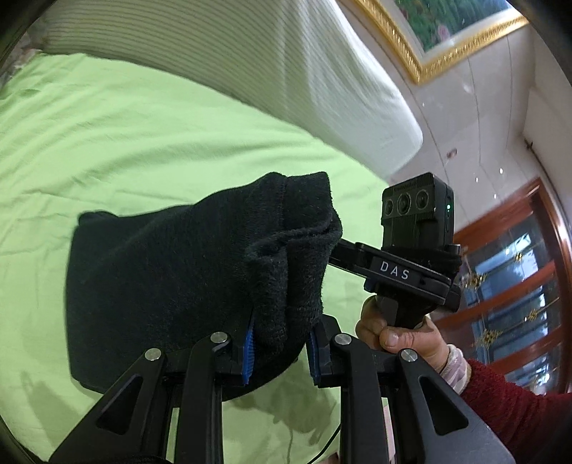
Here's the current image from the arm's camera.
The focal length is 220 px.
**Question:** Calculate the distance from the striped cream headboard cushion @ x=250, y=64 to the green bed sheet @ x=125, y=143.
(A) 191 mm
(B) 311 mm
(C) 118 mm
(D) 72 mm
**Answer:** (B)

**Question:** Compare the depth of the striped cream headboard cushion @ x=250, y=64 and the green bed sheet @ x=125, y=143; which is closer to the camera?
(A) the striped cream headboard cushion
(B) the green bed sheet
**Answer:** (B)

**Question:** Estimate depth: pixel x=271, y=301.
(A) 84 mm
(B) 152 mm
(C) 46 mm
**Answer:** (A)

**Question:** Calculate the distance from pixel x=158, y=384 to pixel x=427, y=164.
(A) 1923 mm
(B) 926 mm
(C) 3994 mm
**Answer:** (A)

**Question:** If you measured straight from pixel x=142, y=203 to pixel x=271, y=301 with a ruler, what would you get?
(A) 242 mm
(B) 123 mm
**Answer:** (A)

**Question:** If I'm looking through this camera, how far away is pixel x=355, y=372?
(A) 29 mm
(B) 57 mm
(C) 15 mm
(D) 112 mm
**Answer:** (B)

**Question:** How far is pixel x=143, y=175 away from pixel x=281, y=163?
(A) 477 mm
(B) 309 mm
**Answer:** (B)

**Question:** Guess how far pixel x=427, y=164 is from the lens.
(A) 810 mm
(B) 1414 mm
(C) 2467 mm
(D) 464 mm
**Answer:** (B)

